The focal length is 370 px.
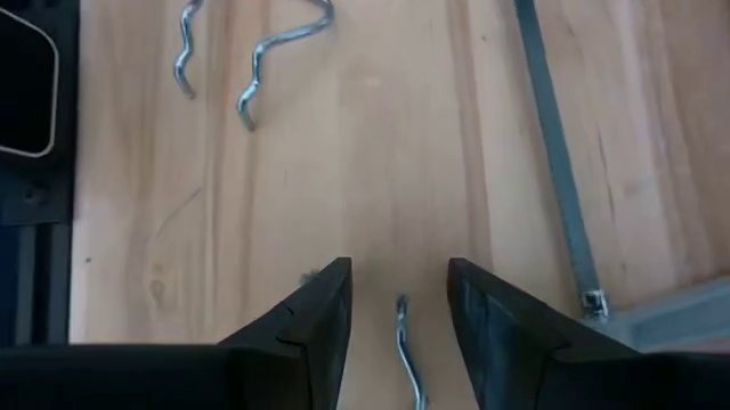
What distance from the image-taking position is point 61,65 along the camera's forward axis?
0.413ft

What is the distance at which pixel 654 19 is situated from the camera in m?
0.11

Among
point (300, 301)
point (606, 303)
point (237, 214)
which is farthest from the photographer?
point (237, 214)

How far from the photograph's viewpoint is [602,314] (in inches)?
3.80

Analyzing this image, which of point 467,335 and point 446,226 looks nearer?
point 467,335

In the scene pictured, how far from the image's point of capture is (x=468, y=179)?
111 mm

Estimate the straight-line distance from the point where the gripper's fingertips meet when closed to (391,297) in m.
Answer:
0.009

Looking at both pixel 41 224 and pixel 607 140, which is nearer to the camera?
pixel 607 140

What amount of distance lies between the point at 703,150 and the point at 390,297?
3.87 inches

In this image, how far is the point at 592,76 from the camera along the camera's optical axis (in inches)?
4.30

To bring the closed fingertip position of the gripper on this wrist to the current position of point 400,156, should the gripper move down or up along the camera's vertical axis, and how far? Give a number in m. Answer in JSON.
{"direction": "up", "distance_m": 0.034}

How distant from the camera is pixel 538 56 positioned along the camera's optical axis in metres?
0.11

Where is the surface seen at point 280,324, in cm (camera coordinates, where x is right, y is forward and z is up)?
(-1.5, 6.5, -2.0)

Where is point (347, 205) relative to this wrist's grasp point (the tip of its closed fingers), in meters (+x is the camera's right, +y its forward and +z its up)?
(-0.017, 0.005, 0.019)

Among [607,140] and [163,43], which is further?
[163,43]

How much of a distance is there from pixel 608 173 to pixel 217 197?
120 millimetres

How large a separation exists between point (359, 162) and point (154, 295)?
0.262ft

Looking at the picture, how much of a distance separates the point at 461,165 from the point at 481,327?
0.05m

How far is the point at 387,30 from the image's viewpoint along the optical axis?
0.12 meters

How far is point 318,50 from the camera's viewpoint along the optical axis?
0.397ft

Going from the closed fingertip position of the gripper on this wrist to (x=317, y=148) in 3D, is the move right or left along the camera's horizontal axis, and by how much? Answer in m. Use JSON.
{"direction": "left", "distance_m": 0.026}

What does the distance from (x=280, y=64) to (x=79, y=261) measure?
0.10m

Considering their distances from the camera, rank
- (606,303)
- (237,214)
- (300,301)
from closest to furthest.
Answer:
1. (300,301)
2. (606,303)
3. (237,214)

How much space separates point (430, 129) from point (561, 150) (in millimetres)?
39

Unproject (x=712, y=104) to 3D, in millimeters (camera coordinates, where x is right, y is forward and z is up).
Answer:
(99, 104, 30)

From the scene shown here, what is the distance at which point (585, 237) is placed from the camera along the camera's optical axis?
104mm

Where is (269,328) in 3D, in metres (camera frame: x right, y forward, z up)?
(-0.017, 0.063, -0.021)
